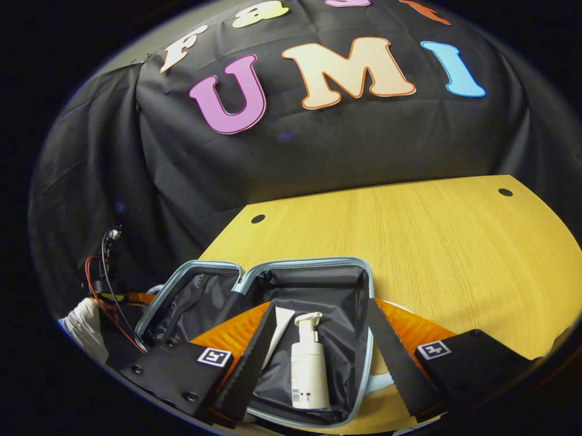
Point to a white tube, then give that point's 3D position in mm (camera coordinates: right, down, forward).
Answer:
(282, 327), at (-20, 202, 269)

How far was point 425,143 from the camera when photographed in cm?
47.3

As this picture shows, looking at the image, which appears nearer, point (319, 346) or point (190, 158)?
point (319, 346)

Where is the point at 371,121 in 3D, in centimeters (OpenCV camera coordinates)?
(23.7, -34.7, 49.3)

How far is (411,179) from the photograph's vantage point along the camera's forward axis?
0.567 meters

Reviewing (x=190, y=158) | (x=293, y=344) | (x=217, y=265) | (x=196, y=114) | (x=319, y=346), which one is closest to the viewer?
(x=319, y=346)

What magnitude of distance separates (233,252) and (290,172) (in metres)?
0.362

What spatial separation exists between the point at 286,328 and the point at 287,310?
3.7 cm

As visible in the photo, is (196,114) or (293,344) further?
(196,114)

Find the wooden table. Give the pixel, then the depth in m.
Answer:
(445, 254), 0.292 m

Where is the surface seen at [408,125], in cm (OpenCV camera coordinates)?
(35.6, -34.1, 46.1)

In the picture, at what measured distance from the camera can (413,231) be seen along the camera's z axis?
38.7 centimetres

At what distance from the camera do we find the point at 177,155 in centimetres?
72.1

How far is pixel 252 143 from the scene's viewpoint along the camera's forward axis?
0.630 meters

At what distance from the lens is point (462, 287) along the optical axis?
0.701 feet

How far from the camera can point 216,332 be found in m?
0.096

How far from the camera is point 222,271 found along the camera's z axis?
37.7 cm

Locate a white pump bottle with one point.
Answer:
(308, 363)

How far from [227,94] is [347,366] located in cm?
87.1

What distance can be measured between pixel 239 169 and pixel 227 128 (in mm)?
191

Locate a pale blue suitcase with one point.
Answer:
(363, 284)
